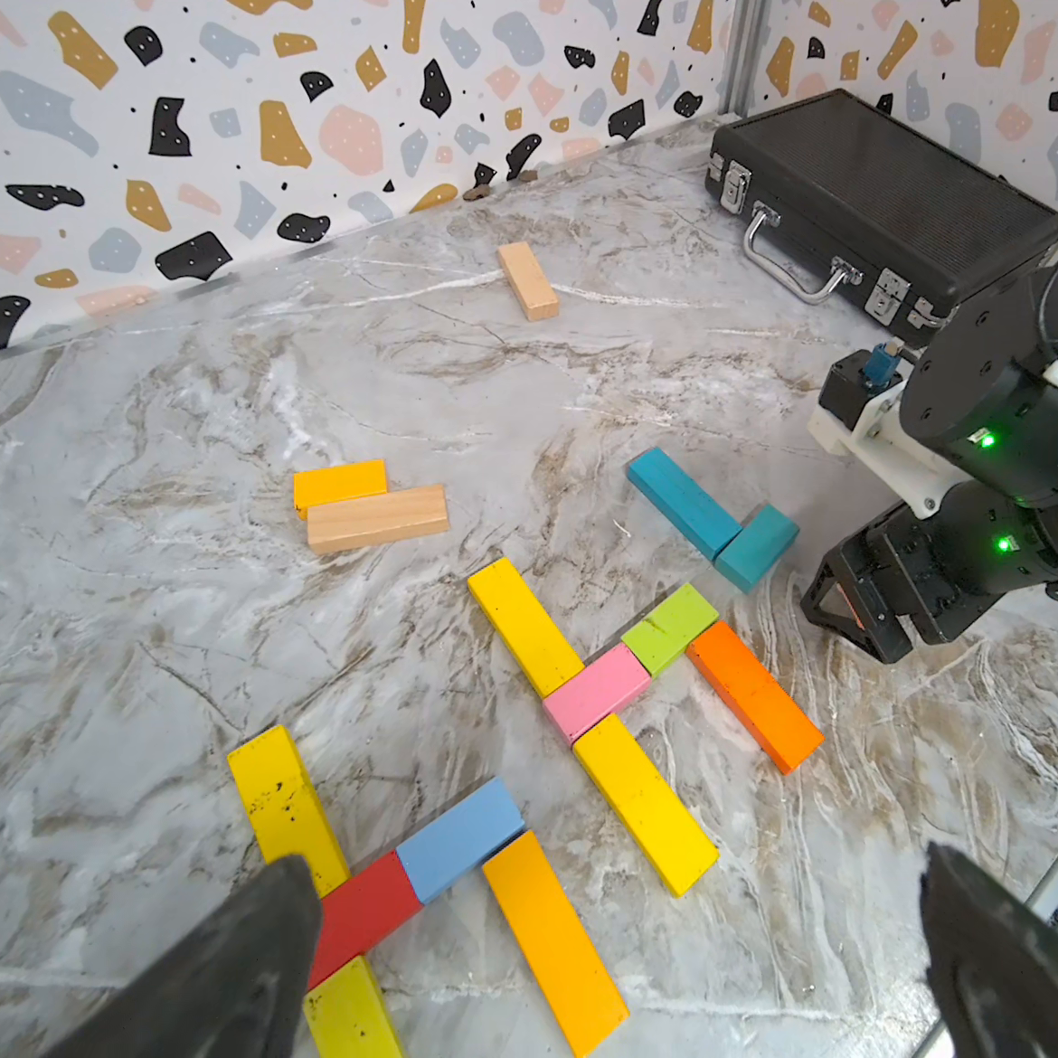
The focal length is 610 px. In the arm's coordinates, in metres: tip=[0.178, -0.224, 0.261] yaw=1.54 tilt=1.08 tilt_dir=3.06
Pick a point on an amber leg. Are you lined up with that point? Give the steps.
Amber leg: at (552, 939)
Going straight down, the gripper lands at: (568, 955)
Offset right in the image ≈ -0.008 m
Offset up in the image ≈ 0.006 m
Image right, in the arm's axes = (cos(yaw), sin(yaw)) = (cos(1.54), sin(1.54)) = (0.031, 1.000)
Image up, in the arm's axes = (-sin(yaw), cos(yaw)) = (-1.000, 0.031)
Move = offset right * image right + offset up * image up = -0.008 * (0.031, 1.000) + 0.006 * (-1.000, 0.031) = (-0.006, -0.008) m
Target = tip + move = (0.178, -0.224) + (-0.006, -0.008) = (0.172, -0.232) m
Length of the move = sqrt((-0.006)^2 + (-0.008)^2) = 0.010 m
Lined up (within 0.02 m)? 0.010 < 0.02, so yes
